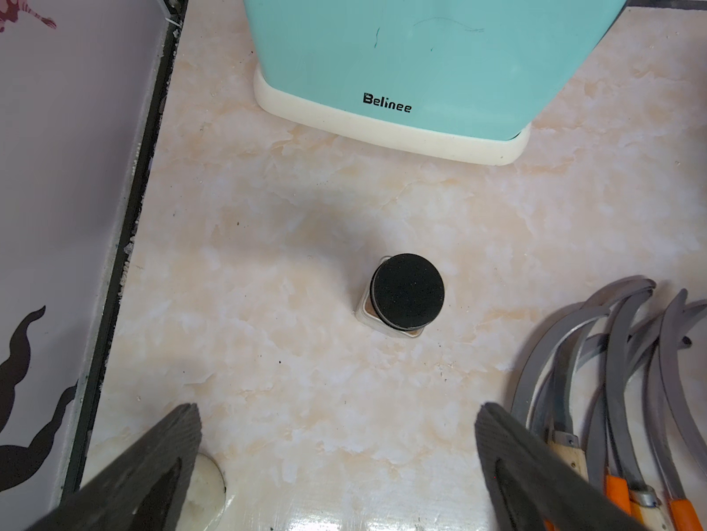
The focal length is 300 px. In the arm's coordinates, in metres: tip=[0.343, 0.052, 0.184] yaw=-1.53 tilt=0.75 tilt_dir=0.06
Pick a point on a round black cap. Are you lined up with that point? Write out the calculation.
Round black cap: pixel (408, 290)
Going straight down, the gripper lands at: (336, 373)
Error right in the picture ≈ 0.042 m
Error up in the picture ≈ 0.050 m
Picture right, in the arm's axes = (cos(yaw), sin(yaw)) = (cos(-1.53), sin(-1.53)) = (0.041, -0.999)
Picture up, in the arm's axes = (-sin(yaw), cos(yaw)) = (0.999, 0.041)
Move = error right × picture right + error up × picture up = 0.042 × (0.041, -0.999) + 0.050 × (0.999, 0.041) = (0.052, -0.040) m
Goal = tip + move = (0.343, 0.052) + (0.052, -0.040) = (0.395, 0.012) m
Length of the move = √(0.052² + (-0.040)²) = 0.066 m
Lined up (within 0.02 m)? 0.066 ≥ 0.02, so no
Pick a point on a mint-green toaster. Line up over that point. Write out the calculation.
Mint-green toaster: pixel (435, 78)
Going straight down, the gripper lands at: (336, 373)
Error right in the picture ≈ 0.074 m
Error up in the picture ≈ 0.201 m
Picture right, in the arm's axes = (cos(yaw), sin(yaw)) = (cos(-1.53), sin(-1.53)) = (0.041, -0.999)
Picture up, in the arm's axes = (-sin(yaw), cos(yaw)) = (0.999, 0.041)
Move = error right × picture right + error up × picture up = 0.074 × (0.041, -0.999) + 0.201 × (0.999, 0.041) = (0.204, -0.066) m
Goal = tip + move = (0.343, 0.052) + (0.204, -0.066) = (0.547, -0.014) m
Length of the move = √(0.204² + (-0.066)²) = 0.214 m
Lined up before the move (within 0.02 m)? 0.214 ≥ 0.02, so no
